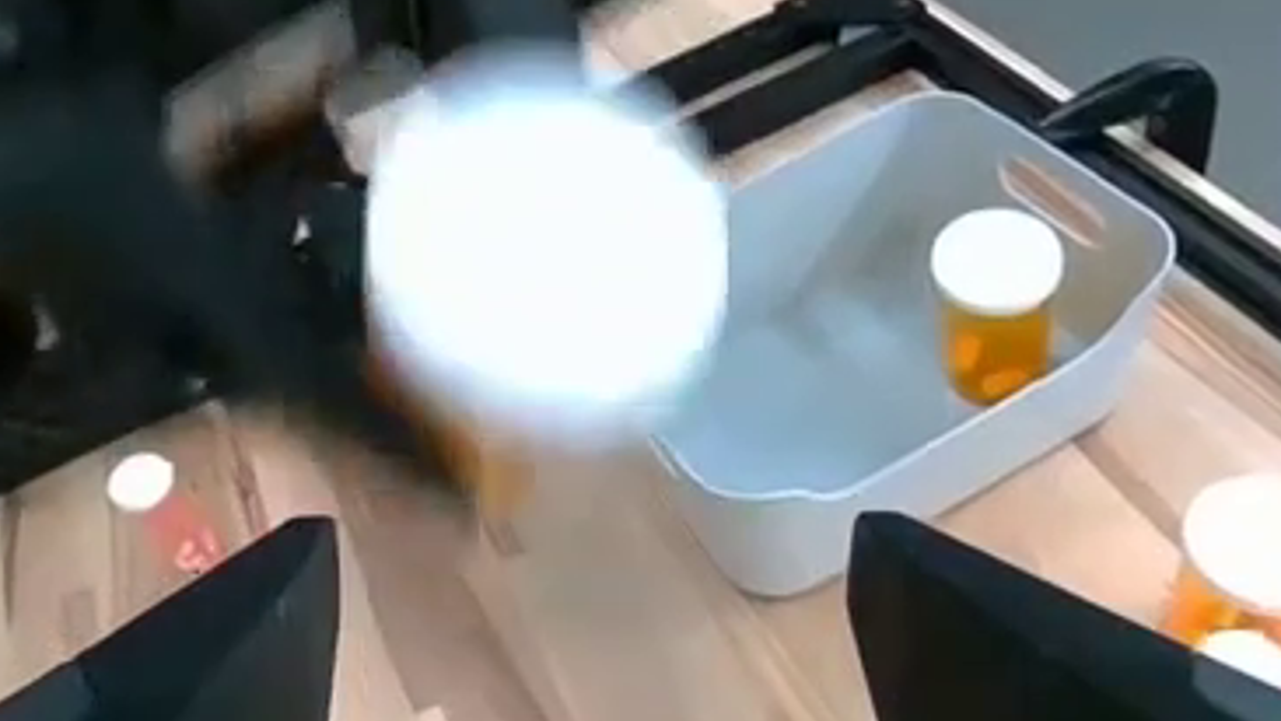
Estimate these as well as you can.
**Question:** In terms of actual size, which is smaller: the white bin at 824,432 or the white cap at 995,253?
**Answer:** The white cap.

**Question:** The white cap at 995,253 remains still. In the picture, must the white bin at 824,432 travel down or up to get to it?
**Answer:** Up.

**Question:** Does the white cap at 995,253 have to shift right or left so it's in the horizontal middle of the photo?
**Answer:** Left.

